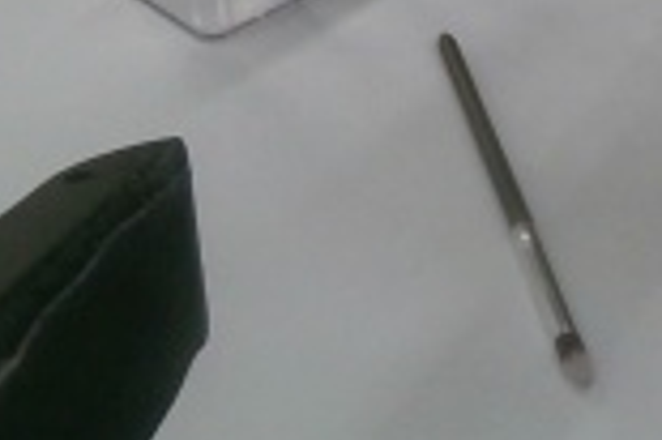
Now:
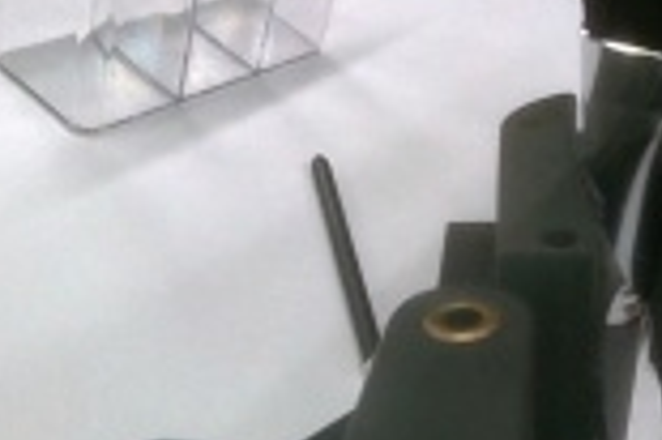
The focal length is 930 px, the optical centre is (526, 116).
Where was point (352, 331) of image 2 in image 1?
[497, 202]
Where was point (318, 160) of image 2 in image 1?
[444, 38]
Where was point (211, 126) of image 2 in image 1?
[333, 18]
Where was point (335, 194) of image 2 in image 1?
[464, 69]
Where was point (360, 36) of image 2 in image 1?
out of view
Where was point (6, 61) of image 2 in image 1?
out of view
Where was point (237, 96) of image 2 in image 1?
out of view
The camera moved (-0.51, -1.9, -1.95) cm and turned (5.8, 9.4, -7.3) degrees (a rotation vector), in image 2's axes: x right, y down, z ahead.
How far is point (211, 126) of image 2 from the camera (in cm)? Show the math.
In image 1: (333, 18)
Lens distortion: small
Without the rotation = (333, 18) rotated by (-5.8, -9.4, 7.3) degrees = (178, 75)
Parallax in y = 75 - 126 = -51 px
Pixels from centre = 75 - 116 = -41 px
Depth = (focal length * move down - pixels from centre * move ahead) / parallax = (930 * (-1.9) - (-41) * (-1.95)) / (-51) = (-1767 - 79.95) / (-51) = -1846.95 / (-51) = 36.2 cm
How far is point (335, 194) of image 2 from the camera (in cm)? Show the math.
In image 1: (464, 69)
Lens distortion: small
Without the rotation = (464, 69) rotated by (-5.8, -9.4, 7.3) degrees = (309, 146)
Parallax in y = 146 - 194 = -48 px
Pixels from centre = 146 - 116 = 30 px
Depth = (focal length * move down - pixels from centre * move ahead) / parallax = (930 * (-1.9) - 30 * (-1.95)) / (-48) = (-1767 - (-58.5)) / (-48) = -1708.5 / (-48) = 35.6 cm
